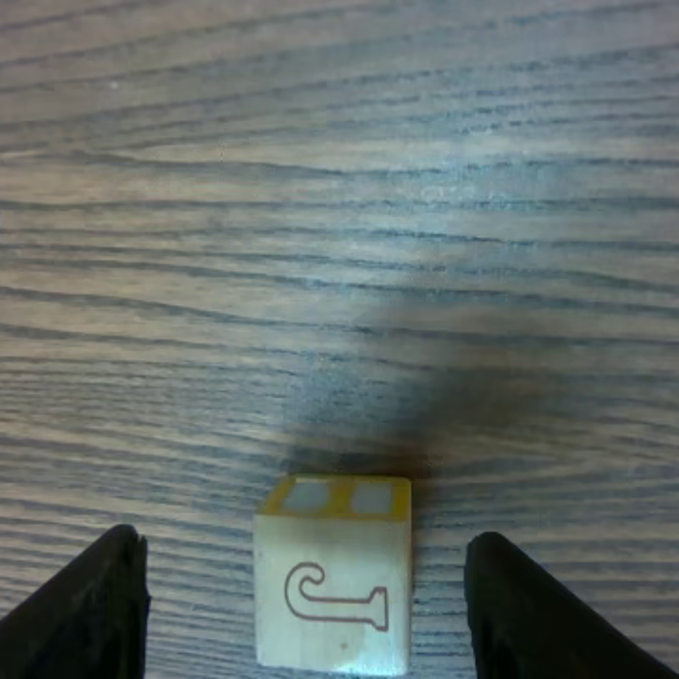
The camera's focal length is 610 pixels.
[INFO] fingertips to the yellowish cube located at <332, 519> along approach axis (centimeters): 2
